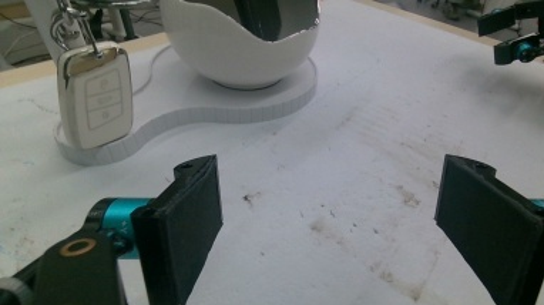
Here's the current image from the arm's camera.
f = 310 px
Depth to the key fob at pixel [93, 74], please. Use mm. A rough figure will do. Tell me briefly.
I'd estimate 187mm.
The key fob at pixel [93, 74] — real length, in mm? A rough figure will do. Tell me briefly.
That's around 62mm.
